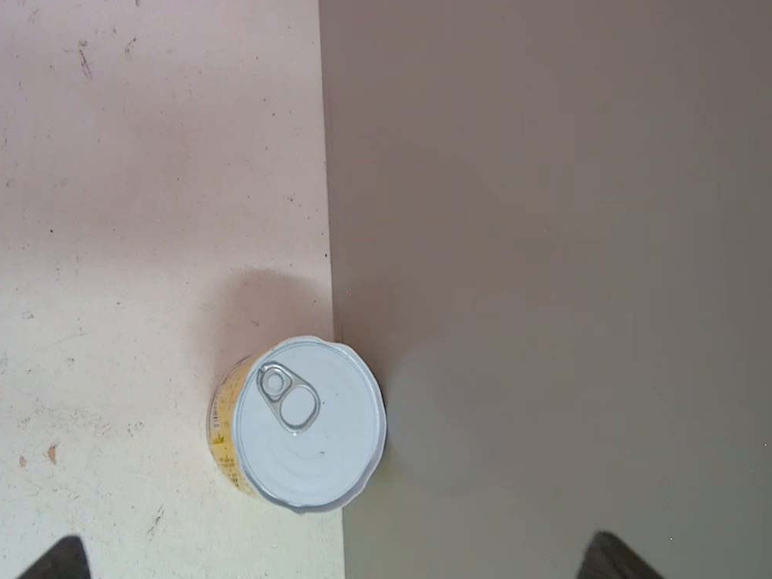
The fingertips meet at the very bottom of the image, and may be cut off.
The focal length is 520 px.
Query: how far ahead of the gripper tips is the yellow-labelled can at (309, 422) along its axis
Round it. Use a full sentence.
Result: Moving straight along its axis, the tool tip reaches the level of the yellow-labelled can at (309, 422) after 12 centimeters.
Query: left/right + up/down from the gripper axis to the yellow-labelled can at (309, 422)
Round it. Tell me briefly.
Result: Move 1 centimeter to the left and 8 centimeters down.
